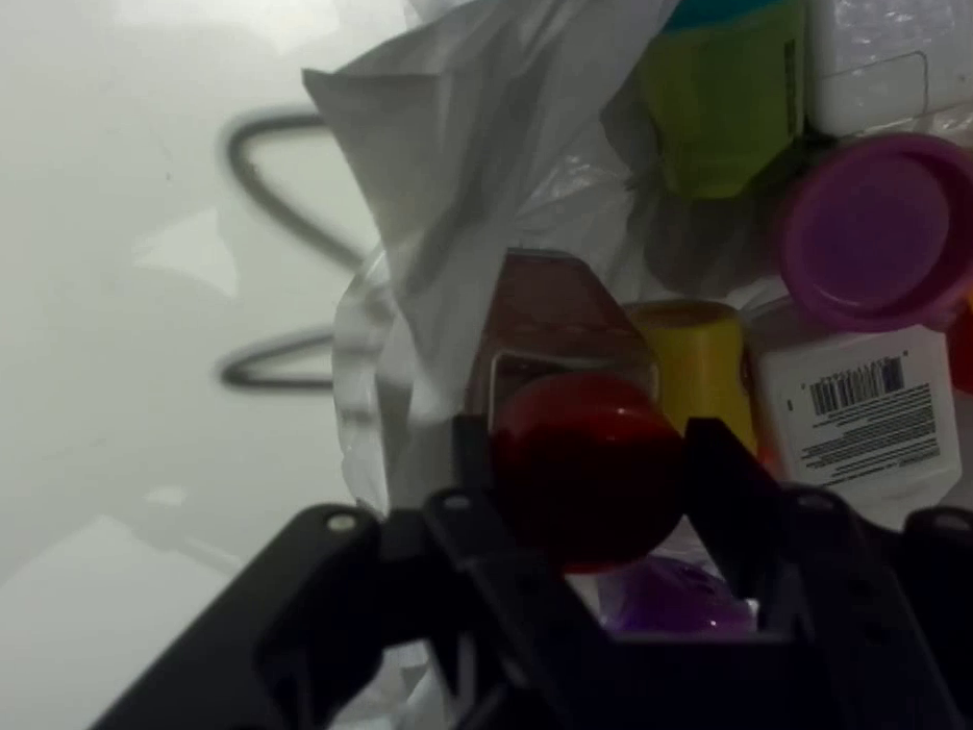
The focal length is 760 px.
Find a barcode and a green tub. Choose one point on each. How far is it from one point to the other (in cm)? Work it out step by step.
Barcode: pixel (856, 386), depth ≈ 23.1 cm
Green tub: pixel (724, 100), depth ≈ 19.1 cm
Gap across the image ≈ 9.1 cm
Depth gap = 23.1 − 19.1 = 4.0 cm
Distance = √(gap across the image² + depth gap²) = √(9.1² + 4.0²) = 9.9 cm
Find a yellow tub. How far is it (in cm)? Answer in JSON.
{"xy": [704, 372], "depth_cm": 22.7}
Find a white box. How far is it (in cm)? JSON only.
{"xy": [895, 53], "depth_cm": 19.7}
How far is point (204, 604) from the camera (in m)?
0.317
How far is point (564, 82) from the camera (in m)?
0.148
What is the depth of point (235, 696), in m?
0.084
